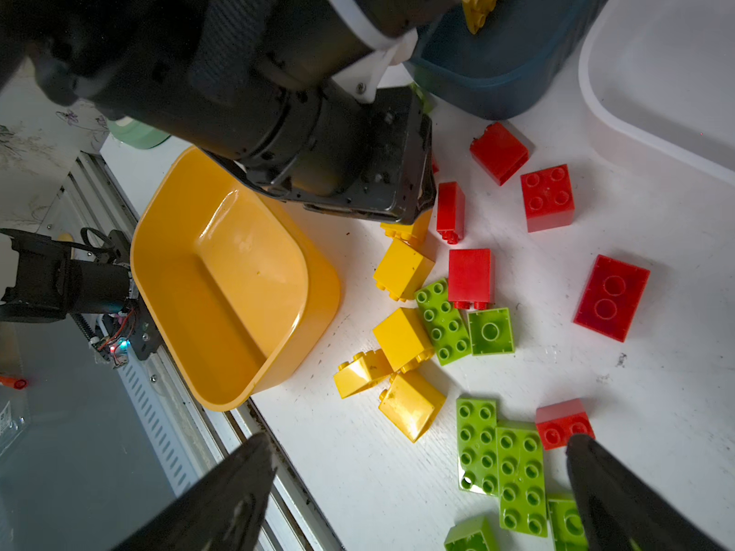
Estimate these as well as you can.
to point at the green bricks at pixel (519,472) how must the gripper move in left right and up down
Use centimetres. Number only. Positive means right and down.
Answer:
(7.6, 12.9)
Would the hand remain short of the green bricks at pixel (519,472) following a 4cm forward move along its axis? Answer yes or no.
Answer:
Yes.
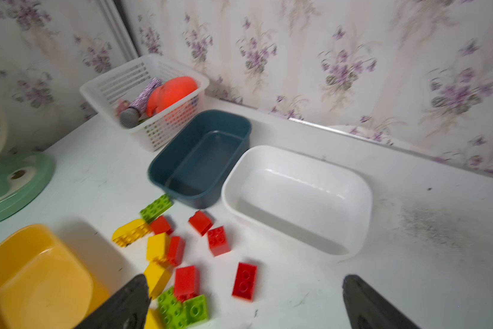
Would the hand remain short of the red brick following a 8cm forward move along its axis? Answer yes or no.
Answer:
Yes.
